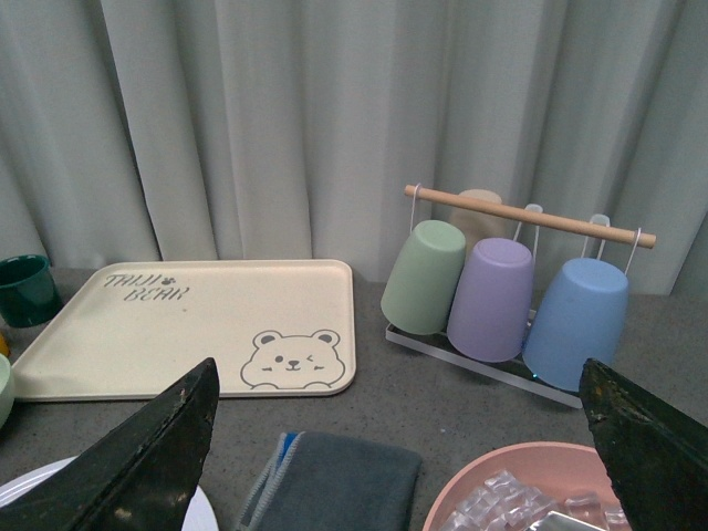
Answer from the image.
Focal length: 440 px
[request] how far to the grey cloth located at (x=337, y=477) from gripper tips in each direction
Measure in inches. Roughly is fine. Just the number. Count left and up and forward as positive.
[reply] [+1, -10, +6]
[request] How far is the cup rack located at (x=529, y=212) in front of your fingers, counting only the gripper's forward direction? Measure in inches. Roughly is fine. Just the number.
[reply] 15
[request] so is the cup rack located at (x=529, y=212) left of the tool tip or what
(Y/N)
[reply] N.
